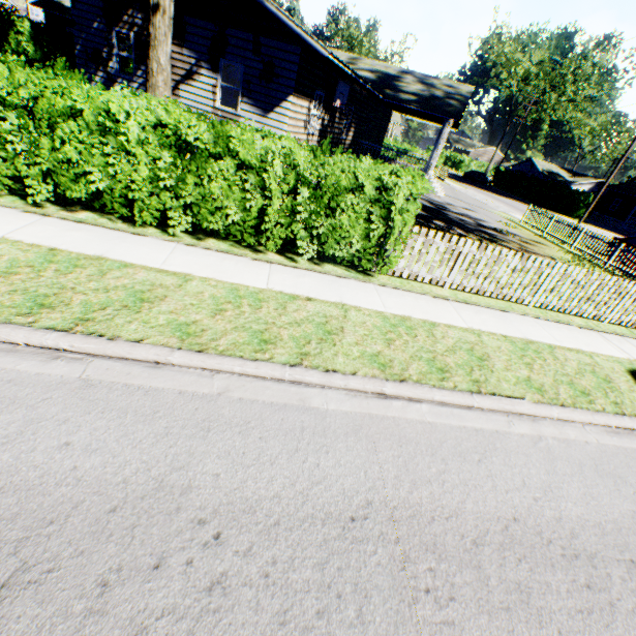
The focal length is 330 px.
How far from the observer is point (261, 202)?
661 cm

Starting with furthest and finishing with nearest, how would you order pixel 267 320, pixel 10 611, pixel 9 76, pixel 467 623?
pixel 9 76
pixel 267 320
pixel 467 623
pixel 10 611

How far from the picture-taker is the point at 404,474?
11.2 feet

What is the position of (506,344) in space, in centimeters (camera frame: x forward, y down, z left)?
(629, 52, -359)

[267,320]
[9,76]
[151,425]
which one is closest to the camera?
[151,425]

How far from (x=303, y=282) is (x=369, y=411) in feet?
10.00

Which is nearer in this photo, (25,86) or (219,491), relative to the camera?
(219,491)

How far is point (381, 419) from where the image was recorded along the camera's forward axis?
398cm

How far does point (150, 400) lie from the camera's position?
3378 mm

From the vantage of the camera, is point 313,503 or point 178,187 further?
point 178,187

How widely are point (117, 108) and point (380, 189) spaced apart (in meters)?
4.88

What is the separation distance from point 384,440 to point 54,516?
9.71 ft

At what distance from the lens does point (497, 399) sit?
472 centimetres

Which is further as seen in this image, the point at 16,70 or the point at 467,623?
the point at 16,70

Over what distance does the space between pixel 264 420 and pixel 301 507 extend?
0.97 m

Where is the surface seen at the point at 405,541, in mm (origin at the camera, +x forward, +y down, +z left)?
(2822, 1923, -757)

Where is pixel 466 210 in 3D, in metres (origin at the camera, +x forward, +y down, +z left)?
(21.95, -7.11, -9.87)

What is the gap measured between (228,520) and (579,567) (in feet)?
10.6

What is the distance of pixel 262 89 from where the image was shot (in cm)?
1235

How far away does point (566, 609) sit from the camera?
268 cm

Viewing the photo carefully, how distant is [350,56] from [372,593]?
1144 inches

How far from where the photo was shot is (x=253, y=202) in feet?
21.4

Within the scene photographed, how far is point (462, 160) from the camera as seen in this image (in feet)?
210
